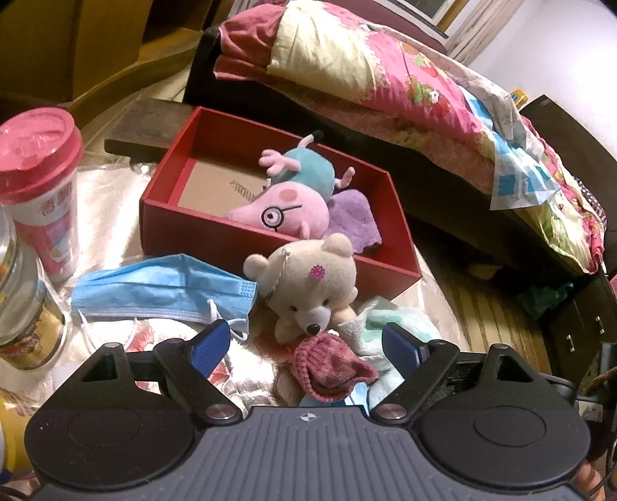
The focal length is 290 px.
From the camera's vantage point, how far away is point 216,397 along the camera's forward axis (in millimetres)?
65

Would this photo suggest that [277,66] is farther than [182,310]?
Yes

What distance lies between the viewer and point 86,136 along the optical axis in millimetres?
569

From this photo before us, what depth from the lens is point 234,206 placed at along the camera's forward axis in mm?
325

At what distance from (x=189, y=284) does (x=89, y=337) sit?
0.327ft

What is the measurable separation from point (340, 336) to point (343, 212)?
18.2 cm

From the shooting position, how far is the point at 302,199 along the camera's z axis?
27.0 centimetres

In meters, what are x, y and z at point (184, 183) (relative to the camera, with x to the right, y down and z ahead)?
(-0.146, -0.091, 0.310)

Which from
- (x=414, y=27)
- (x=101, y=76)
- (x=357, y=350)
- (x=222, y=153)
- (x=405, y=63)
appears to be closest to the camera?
(x=357, y=350)

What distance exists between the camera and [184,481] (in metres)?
0.037

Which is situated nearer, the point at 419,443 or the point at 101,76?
the point at 419,443

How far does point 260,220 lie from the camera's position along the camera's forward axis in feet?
0.851

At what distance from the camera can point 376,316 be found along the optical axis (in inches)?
11.34

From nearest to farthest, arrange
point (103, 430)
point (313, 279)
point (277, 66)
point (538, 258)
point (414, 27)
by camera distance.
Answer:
point (103, 430) → point (313, 279) → point (277, 66) → point (538, 258) → point (414, 27)

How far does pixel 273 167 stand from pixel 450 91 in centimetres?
46.9

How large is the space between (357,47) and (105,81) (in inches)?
26.92

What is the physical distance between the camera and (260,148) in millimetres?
353

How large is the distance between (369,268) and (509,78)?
10.390ft

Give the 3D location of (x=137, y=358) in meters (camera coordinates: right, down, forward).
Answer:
(-0.059, 0.034, 0.083)

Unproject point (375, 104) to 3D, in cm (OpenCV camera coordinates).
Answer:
(11.8, -27.4, 44.2)

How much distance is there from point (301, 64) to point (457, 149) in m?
0.370

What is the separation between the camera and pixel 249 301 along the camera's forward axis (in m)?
0.207

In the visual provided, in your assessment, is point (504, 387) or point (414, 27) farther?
point (414, 27)
